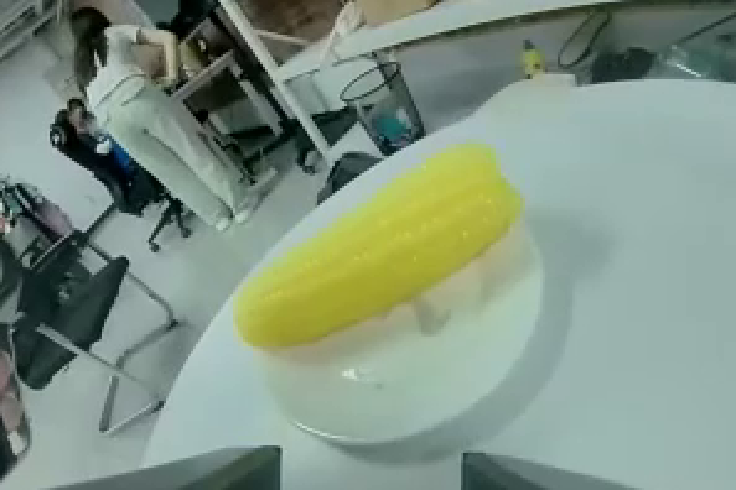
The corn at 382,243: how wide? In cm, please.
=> 4.7 cm
